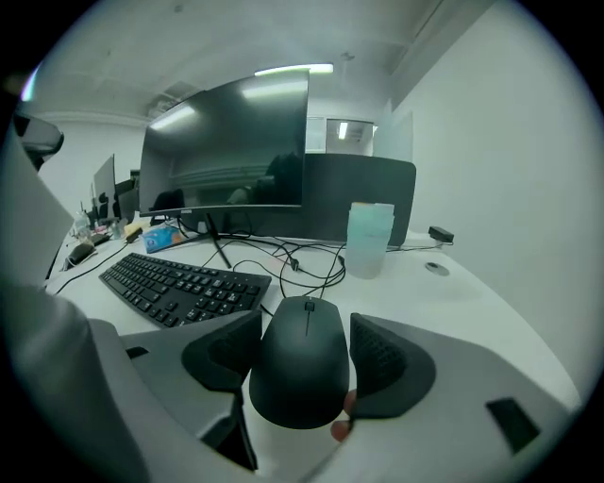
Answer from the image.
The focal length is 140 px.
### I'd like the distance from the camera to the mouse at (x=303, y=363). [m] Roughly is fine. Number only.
0.07

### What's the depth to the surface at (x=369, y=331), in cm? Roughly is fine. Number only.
7

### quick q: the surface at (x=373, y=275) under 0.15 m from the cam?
No.

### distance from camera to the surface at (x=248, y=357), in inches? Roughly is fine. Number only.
3

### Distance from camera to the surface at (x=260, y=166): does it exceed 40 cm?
No.

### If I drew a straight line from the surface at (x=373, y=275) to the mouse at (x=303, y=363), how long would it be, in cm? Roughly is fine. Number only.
24

